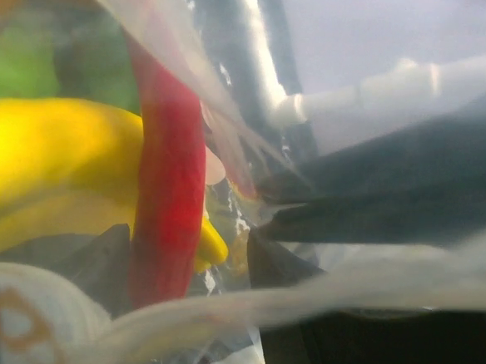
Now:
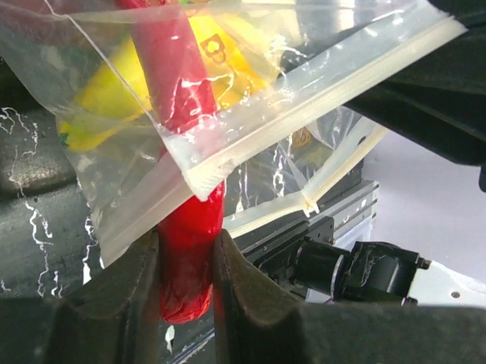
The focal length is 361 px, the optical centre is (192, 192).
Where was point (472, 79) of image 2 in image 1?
moved
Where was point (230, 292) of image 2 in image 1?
on the gripper
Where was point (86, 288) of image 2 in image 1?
on the gripper
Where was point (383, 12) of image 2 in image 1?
moved
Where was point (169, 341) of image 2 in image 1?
out of view
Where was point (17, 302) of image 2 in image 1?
on the gripper
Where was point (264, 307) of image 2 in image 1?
on the gripper
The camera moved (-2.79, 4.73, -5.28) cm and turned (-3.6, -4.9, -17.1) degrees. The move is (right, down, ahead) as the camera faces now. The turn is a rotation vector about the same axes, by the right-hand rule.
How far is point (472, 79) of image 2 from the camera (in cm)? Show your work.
In image 1: it moved, so can't triangulate
Depth ≈ 8.8 cm
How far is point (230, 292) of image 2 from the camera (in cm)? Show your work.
In image 1: it moves with the camera, so can't triangulate
Depth ≈ 8.3 cm
